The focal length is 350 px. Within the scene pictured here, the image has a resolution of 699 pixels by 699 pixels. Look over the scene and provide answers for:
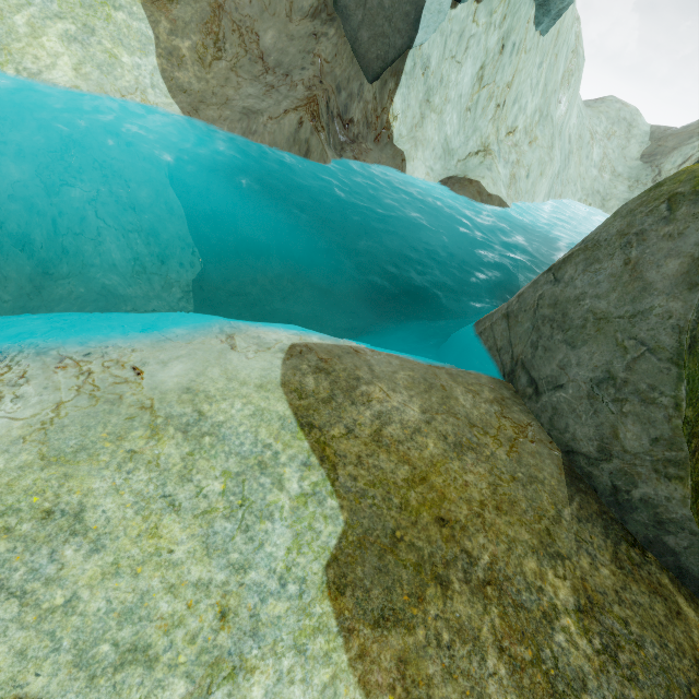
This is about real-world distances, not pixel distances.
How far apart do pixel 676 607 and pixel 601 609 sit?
149 cm

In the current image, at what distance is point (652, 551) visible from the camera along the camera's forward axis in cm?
577

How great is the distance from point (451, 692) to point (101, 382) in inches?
225

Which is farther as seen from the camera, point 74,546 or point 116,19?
point 116,19

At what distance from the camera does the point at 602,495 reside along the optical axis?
6246mm

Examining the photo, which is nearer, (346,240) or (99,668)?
(99,668)

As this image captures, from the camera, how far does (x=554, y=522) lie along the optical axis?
5598mm

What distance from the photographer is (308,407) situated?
18.5ft

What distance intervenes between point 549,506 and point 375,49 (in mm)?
18935

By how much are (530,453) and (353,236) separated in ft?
43.3

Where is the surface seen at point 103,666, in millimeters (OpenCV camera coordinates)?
(-2142, 2759, 3039)

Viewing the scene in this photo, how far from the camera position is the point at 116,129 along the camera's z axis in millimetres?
12828

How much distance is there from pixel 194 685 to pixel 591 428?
6.81 metres

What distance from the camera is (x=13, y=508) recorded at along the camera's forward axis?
3.59 metres

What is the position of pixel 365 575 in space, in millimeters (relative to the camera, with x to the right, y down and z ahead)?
(190, 2710, 4199)

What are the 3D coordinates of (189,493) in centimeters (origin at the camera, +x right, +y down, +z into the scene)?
(-193, 173, 421)

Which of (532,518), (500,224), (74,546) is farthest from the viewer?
(500,224)

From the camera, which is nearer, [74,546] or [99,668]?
[99,668]

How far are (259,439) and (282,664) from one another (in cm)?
246

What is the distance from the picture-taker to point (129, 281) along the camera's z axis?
12.6 meters

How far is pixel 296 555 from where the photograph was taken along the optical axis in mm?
4109

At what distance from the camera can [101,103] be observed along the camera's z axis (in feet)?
41.8

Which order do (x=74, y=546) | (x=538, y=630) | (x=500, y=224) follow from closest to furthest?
(x=74, y=546), (x=538, y=630), (x=500, y=224)
